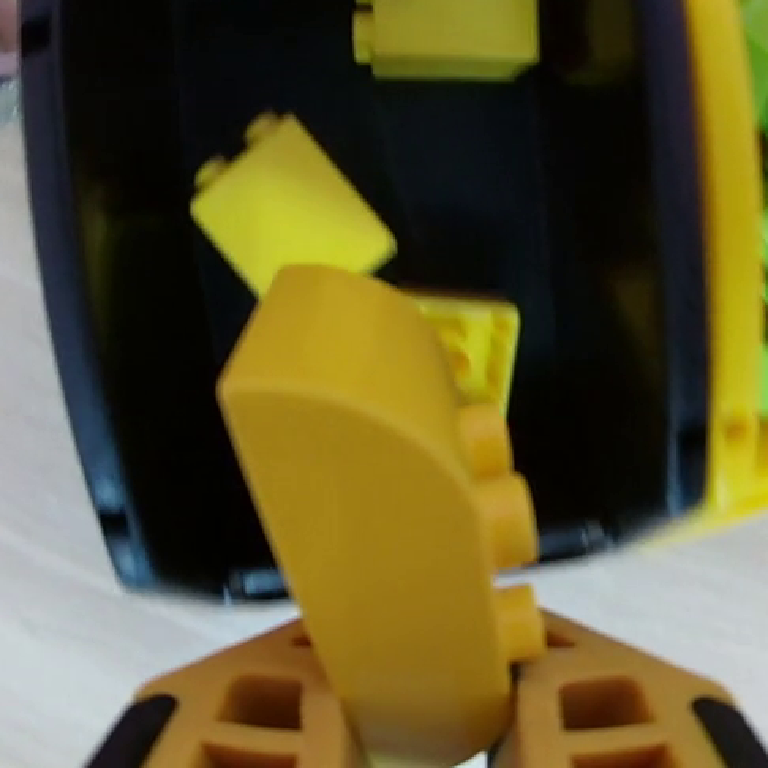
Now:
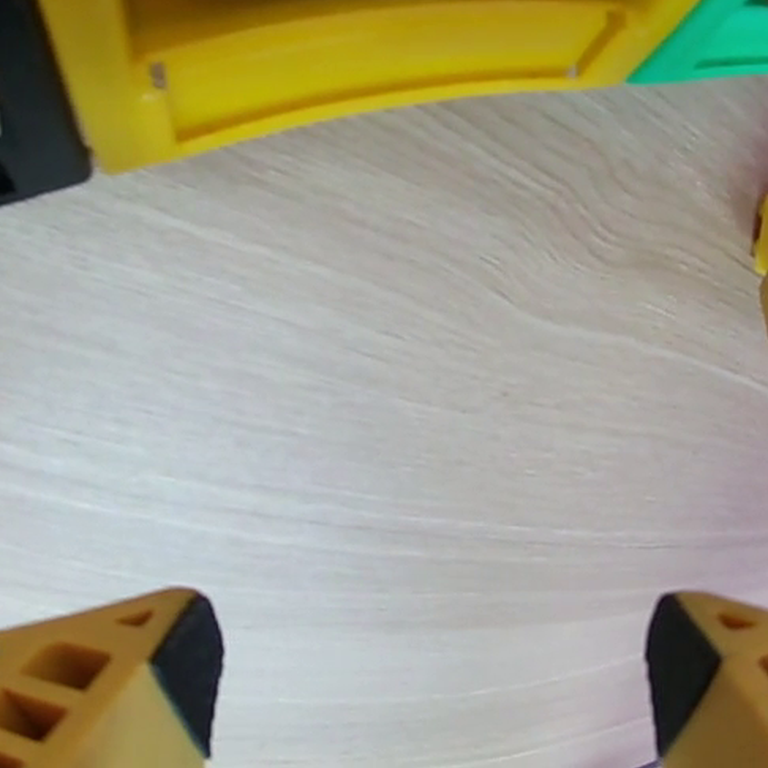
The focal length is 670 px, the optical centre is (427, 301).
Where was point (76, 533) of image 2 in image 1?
hidden
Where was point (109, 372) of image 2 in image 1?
hidden
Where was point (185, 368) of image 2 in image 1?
[611, 632]
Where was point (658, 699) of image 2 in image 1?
on the gripper
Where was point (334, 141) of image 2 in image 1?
hidden
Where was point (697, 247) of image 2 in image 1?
out of view
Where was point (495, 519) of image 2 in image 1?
[765, 715]
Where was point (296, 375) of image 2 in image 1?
[678, 633]
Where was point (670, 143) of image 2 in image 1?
out of view
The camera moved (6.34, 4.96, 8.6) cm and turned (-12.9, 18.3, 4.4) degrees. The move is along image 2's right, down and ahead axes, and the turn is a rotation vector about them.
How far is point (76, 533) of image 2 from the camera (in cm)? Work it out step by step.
Match in image 1: hidden, so can't triangulate
Depth ≈ 16.8 cm
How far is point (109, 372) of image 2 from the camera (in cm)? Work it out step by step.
Match in image 1: hidden, so can't triangulate
Depth ≈ 15.7 cm
